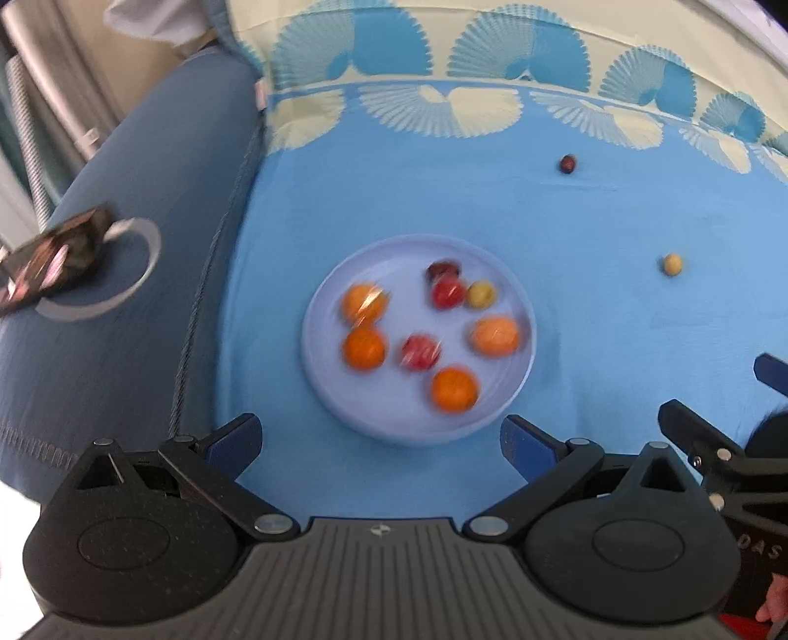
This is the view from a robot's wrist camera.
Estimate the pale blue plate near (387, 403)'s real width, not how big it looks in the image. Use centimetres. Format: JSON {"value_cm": 19.7}
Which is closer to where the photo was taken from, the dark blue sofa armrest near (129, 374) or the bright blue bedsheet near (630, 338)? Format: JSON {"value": "dark blue sofa armrest"}
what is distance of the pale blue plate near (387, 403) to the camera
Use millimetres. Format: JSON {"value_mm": 292}
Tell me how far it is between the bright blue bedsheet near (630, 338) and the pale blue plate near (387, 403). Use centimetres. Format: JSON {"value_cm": 24.4}
